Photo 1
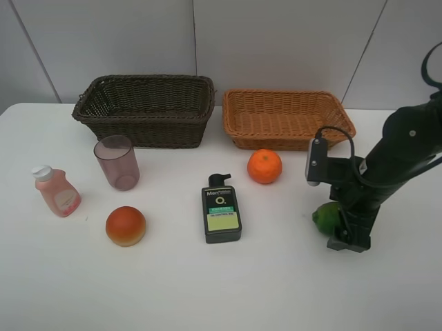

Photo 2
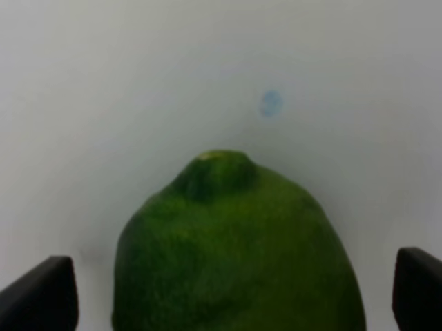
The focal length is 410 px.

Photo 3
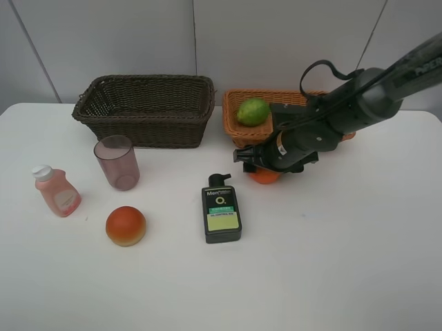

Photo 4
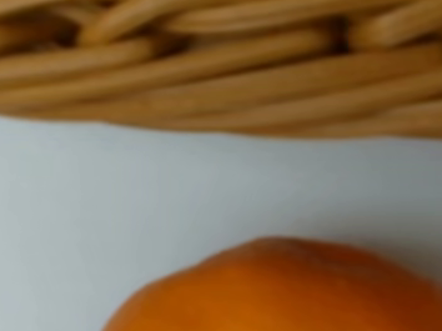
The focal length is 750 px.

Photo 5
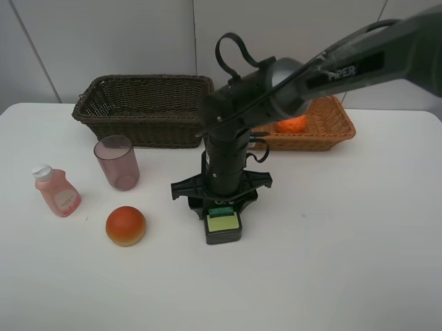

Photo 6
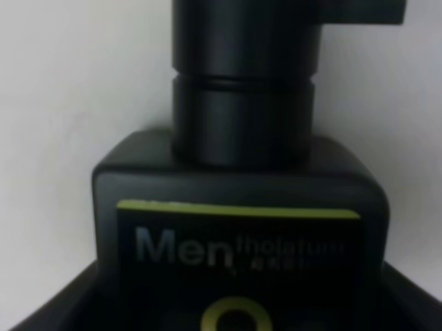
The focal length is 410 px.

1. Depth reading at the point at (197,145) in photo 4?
It's 15.7 cm away.
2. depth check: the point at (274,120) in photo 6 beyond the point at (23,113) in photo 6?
no
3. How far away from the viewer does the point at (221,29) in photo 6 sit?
It's roughly 8.3 cm from the lens.
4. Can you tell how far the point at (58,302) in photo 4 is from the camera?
The point at (58,302) in photo 4 sits about 15.5 cm away.
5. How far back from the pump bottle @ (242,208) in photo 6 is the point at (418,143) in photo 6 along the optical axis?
4.5 cm behind.
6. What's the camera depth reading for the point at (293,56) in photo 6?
Looks like 8.5 cm.
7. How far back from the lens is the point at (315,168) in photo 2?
The point at (315,168) in photo 2 sits about 14.4 cm away.
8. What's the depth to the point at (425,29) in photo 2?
Close to 13.5 cm.
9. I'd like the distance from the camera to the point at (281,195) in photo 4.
Around 15.2 cm.
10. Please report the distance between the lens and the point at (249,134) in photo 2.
The camera is 13.8 cm from the point at (249,134) in photo 2.
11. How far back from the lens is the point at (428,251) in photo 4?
The camera is 14.6 cm from the point at (428,251) in photo 4.
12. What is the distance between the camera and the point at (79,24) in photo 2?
Approximately 12.3 cm.
